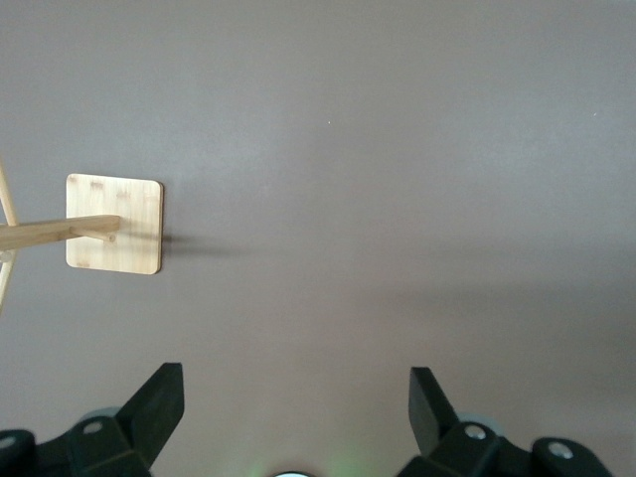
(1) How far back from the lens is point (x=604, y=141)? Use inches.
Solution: 24.6
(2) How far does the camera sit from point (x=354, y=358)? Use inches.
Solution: 26.6
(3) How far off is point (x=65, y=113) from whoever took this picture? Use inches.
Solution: 24.9
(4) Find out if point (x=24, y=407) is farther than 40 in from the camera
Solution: no
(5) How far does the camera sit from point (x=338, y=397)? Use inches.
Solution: 27.0
